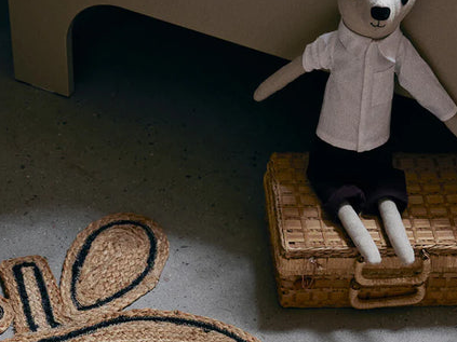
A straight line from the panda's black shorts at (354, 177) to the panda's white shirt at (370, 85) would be 0.10m long.
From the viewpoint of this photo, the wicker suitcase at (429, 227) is 1.75m away.
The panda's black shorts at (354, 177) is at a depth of 1.77m.
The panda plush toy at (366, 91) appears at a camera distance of 1.75m.
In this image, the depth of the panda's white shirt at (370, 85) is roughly 1.74m.
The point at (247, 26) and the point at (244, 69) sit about 0.24m from each other.
